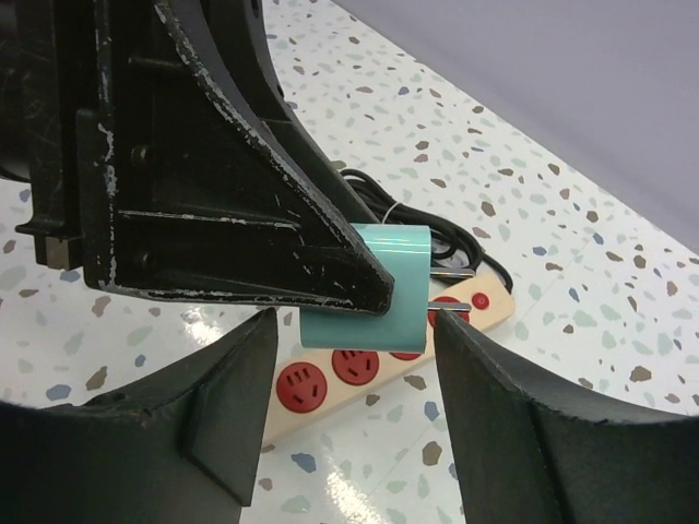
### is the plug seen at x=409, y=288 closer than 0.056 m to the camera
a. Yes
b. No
b

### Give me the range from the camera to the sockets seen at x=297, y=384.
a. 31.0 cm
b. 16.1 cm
a

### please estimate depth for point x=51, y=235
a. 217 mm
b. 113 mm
b

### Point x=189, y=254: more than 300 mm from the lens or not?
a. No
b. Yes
a

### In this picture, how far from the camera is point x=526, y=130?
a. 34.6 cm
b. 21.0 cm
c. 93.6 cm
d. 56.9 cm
d

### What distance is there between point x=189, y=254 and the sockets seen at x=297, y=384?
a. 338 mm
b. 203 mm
b

